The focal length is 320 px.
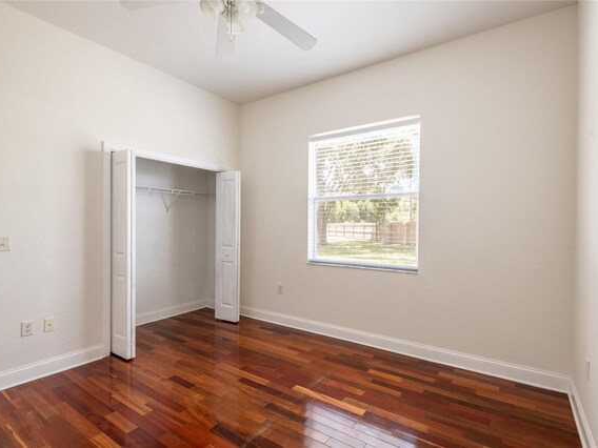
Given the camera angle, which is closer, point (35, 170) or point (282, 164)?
point (35, 170)

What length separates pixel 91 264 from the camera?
10.1ft

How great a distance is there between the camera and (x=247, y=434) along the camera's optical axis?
195 cm

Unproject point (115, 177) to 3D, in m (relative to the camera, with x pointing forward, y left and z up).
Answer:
(3.16, 1.80, 0.46)

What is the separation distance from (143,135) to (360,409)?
3.35 metres

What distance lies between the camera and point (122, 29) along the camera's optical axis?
2855 mm

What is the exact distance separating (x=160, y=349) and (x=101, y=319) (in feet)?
2.09

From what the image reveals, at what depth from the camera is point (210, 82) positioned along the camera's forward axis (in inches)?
154

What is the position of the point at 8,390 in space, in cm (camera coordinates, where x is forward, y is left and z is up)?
(251, 224, -129)

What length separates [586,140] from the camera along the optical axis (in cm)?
204

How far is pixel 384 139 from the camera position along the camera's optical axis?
133 inches

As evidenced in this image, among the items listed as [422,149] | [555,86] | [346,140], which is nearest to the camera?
[555,86]

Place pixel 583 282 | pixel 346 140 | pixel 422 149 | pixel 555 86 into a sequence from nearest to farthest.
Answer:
pixel 583 282 → pixel 555 86 → pixel 422 149 → pixel 346 140

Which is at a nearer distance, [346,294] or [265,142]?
[346,294]

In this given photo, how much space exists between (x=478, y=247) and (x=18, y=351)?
156 inches

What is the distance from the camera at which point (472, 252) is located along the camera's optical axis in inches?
110

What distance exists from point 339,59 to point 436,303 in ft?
8.62

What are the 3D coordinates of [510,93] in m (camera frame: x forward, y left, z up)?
(2.63, -1.78, 1.10)

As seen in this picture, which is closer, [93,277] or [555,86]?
[555,86]

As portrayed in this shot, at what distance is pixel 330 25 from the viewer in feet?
8.87

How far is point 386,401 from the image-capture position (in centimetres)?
231

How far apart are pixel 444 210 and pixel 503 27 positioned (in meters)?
1.61

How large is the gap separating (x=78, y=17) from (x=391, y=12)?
2578mm
